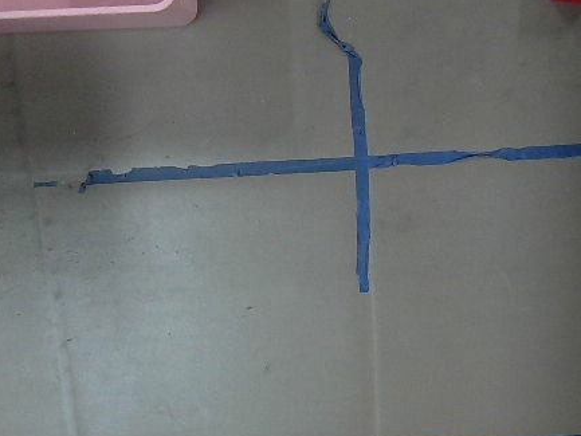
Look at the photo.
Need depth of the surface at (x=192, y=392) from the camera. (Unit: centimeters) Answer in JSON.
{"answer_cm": 51.0}
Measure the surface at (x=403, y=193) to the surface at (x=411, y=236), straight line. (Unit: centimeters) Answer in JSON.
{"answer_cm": 3.4}
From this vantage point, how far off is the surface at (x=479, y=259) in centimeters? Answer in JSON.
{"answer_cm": 48.1}
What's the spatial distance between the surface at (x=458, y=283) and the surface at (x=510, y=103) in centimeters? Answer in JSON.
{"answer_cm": 14.3}
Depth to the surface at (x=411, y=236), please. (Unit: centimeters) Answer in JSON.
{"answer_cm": 48.2}
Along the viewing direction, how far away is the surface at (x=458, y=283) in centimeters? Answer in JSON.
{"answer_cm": 48.4}
